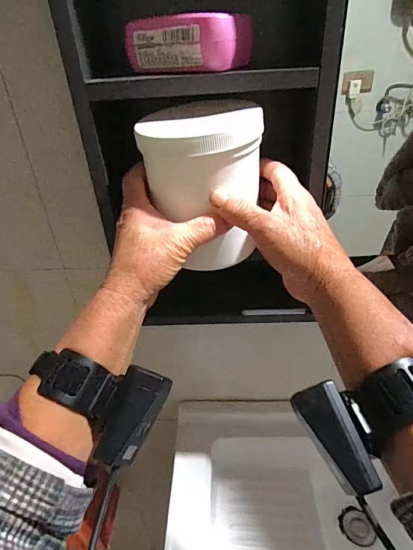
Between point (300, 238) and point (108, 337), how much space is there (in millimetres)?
167

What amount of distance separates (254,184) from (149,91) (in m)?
0.13

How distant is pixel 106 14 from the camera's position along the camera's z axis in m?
0.38

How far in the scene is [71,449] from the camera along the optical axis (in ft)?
0.86

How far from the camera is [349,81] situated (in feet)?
4.56

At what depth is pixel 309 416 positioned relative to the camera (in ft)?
0.81

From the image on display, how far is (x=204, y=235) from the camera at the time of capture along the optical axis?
312mm

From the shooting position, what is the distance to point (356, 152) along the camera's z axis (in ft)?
5.15

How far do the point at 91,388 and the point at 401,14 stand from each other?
1.55 metres

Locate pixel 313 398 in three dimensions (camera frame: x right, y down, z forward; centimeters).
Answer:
(7.4, 8.5, 25.0)

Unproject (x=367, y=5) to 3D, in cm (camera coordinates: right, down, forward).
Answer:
(62.2, -104.2, 140.6)

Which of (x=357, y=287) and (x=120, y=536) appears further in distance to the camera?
(x=120, y=536)

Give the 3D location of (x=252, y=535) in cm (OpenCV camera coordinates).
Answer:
(7.7, 43.4, 60.6)

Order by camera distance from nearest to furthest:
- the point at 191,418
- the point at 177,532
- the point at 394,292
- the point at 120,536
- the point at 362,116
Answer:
the point at 394,292
the point at 177,532
the point at 191,418
the point at 120,536
the point at 362,116

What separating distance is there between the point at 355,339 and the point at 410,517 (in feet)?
0.34

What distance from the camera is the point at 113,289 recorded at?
11.63 inches

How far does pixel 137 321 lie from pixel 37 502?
139mm

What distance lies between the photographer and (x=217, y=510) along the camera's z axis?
2.066 feet

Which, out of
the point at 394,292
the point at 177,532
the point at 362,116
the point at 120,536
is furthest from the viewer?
the point at 362,116

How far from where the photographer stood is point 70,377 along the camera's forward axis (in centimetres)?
26.3

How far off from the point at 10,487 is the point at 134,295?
0.489 feet

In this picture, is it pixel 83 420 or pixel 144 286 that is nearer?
pixel 83 420
